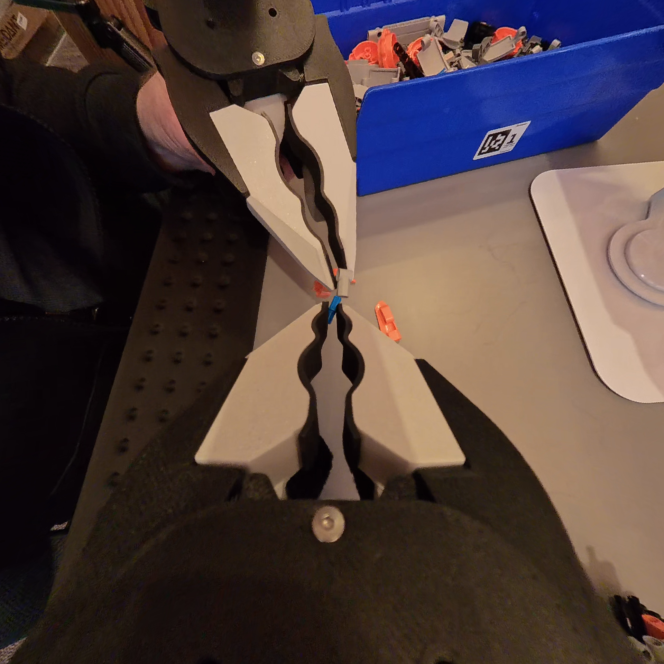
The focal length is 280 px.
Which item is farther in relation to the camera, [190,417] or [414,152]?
[414,152]

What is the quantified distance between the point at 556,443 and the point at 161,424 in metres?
0.29

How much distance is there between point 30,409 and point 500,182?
43.5 cm

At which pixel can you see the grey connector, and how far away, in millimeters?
[344, 282], 154 millimeters

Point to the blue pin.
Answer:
[334, 308]

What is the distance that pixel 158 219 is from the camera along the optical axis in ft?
0.97

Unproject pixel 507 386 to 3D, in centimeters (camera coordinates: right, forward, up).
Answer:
(13.8, 21.9, -4.3)

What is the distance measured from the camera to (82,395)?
216mm

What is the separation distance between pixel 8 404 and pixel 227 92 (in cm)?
22.8

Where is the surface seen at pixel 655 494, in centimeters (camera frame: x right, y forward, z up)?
(22.4, 19.3, -11.2)

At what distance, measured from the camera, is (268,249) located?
26.5cm

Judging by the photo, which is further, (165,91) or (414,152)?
(414,152)

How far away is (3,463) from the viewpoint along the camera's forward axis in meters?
0.18

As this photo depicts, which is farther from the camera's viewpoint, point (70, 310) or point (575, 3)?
point (575, 3)

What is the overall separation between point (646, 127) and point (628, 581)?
0.42m

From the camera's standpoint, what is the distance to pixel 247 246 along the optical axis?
0.803 ft

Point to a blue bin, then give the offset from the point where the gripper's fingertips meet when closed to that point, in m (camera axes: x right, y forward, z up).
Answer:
(467, 108), offset (0.102, 0.059, 0.155)

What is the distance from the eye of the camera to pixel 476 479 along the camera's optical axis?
0.198 ft

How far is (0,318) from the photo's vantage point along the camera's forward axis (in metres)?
0.17

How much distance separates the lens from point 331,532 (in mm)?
53
